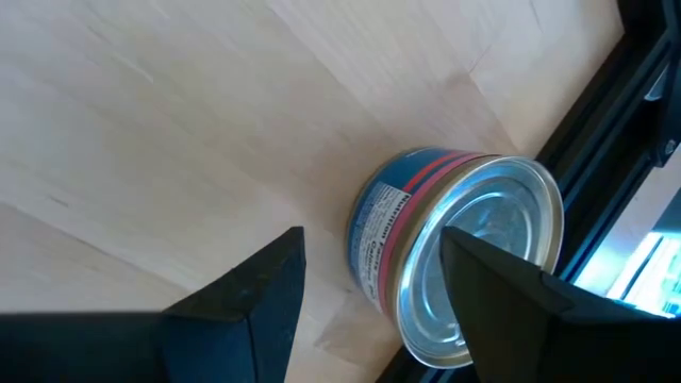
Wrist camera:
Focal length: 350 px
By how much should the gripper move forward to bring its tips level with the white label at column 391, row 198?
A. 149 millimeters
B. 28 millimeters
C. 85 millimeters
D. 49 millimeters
B.
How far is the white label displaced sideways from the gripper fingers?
9 millimeters to the right
